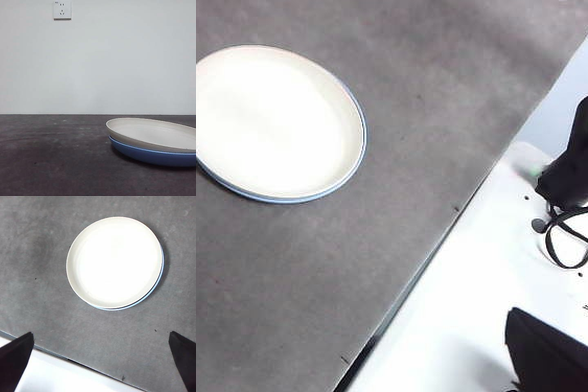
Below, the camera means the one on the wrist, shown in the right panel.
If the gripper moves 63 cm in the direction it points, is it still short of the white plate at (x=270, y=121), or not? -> No.
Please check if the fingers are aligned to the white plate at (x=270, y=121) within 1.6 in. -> No.
